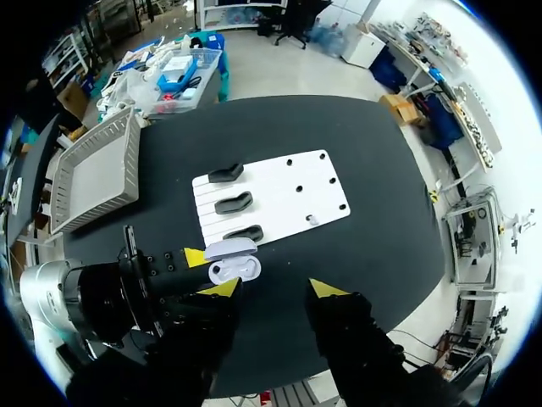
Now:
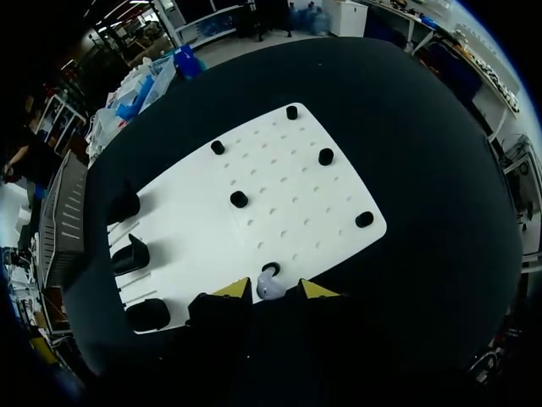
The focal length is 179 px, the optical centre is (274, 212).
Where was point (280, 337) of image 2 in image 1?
[306, 250]
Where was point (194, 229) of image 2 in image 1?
[275, 196]
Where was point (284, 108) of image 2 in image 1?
[319, 153]
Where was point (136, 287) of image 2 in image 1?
[227, 223]
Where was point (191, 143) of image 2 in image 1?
[269, 152]
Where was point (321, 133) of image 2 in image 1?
[332, 170]
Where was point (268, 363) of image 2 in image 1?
[299, 265]
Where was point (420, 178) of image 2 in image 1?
[368, 197]
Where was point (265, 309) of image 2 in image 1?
[302, 235]
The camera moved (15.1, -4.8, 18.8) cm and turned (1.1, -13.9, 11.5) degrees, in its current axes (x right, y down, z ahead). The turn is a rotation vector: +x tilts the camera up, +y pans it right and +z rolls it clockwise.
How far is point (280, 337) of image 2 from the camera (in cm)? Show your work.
Match in image 1: (306, 250)
Lens distortion: too large to triangulate
Depth by eye ≈ 12.6 cm
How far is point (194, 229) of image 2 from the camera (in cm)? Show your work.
Match in image 1: (275, 196)
Lens distortion: too large to triangulate
Depth by eye ≈ 15.0 cm
